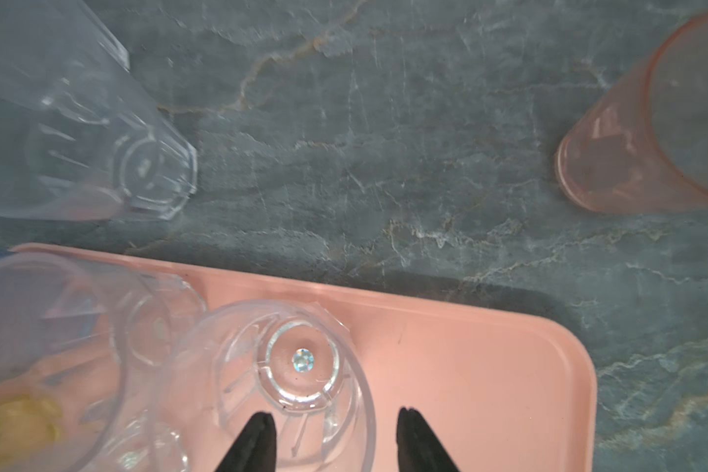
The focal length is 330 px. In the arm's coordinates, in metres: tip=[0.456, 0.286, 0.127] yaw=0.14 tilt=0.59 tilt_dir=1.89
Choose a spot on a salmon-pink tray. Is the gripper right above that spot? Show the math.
Salmon-pink tray: pixel (494, 372)
Where the gripper would land: (351, 347)
Error right in the picture ≈ 0.084 m
Error up in the picture ≈ -0.014 m
Picture right, in the arm's axes = (cos(yaw), sin(yaw)) = (cos(0.14), sin(0.14)) = (0.990, 0.140)
Picture up, in the arm's axes = (-sin(yaw), cos(yaw)) = (-0.140, 0.990)
Move = error right × picture right + error up × picture up = 0.084 × (0.990, 0.140) + (-0.014) × (-0.140, 0.990) = (0.085, -0.002) m
New position = tip + move = (0.456, 0.286) + (0.085, -0.002) = (0.541, 0.284) m
Length of the move = √(0.085² + (-0.002)²) = 0.085 m
Lined up (within 0.02 m)? 0.085 ≥ 0.02, so no
